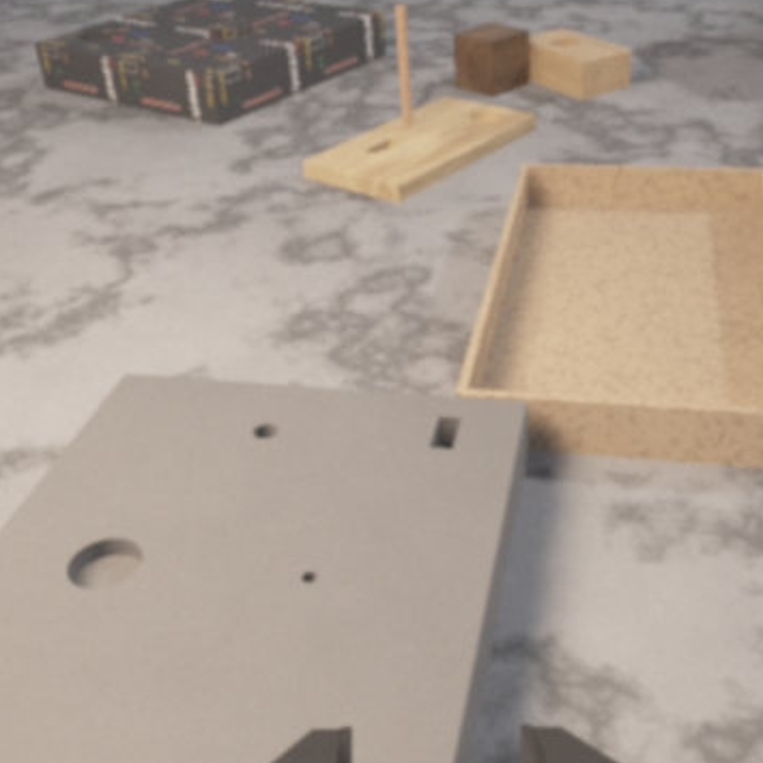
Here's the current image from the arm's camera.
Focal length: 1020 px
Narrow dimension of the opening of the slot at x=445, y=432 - 0.7 centimeters
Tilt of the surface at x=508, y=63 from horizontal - 90 deg
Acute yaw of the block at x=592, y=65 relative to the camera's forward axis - 27 deg
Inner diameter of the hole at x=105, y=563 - 1.9 centimeters
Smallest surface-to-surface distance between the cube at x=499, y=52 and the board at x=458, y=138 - 3.4 centimeters
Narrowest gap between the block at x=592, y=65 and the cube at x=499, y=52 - 0.6 centimeters
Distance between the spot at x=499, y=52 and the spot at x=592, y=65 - 5.6 centimeters
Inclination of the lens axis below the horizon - 33 deg
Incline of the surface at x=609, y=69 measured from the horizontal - 90 deg
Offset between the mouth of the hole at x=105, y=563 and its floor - 0.6 centimeters
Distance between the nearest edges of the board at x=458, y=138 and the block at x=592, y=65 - 5.7 centimeters
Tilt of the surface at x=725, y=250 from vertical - 90 deg
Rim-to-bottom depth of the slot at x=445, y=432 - 1.0 centimeters
